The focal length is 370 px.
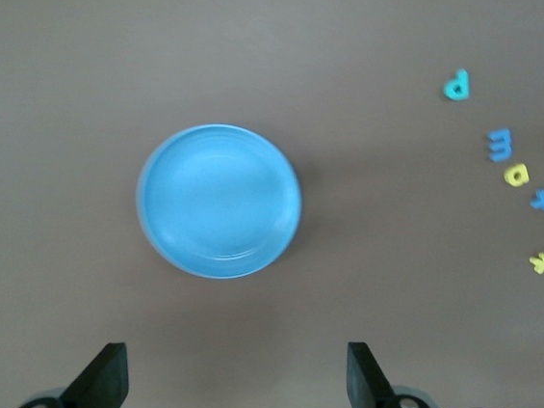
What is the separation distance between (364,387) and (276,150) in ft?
1.129

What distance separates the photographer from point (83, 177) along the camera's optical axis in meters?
0.470

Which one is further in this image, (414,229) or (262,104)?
(414,229)

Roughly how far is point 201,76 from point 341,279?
0.322 metres

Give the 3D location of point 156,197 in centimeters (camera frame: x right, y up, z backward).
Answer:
(-14.6, 0.8, -46.6)

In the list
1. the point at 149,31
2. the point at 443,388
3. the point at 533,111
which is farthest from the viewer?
the point at 443,388

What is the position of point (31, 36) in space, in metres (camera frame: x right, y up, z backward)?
(-0.279, 0.194, -0.425)

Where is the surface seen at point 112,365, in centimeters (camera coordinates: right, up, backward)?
(-5.8, -5.9, -13.2)

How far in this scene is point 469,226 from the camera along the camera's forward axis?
50.7cm

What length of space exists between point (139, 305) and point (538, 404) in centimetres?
63.6

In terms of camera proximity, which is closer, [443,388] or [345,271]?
[345,271]

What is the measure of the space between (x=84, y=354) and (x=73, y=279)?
12.2 centimetres

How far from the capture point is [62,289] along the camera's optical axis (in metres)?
0.508

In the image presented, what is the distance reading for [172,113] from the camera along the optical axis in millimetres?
454

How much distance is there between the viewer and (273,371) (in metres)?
0.556

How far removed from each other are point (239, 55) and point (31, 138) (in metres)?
0.277

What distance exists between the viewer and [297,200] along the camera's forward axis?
459 mm

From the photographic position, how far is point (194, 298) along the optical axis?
1.704 ft

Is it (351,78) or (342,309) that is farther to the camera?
(342,309)

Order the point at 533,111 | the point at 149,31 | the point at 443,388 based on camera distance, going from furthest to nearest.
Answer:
the point at 443,388 > the point at 533,111 > the point at 149,31

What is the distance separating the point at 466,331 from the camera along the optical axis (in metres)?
0.550

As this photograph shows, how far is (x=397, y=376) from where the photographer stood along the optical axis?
566mm

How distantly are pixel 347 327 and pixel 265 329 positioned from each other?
0.390 feet
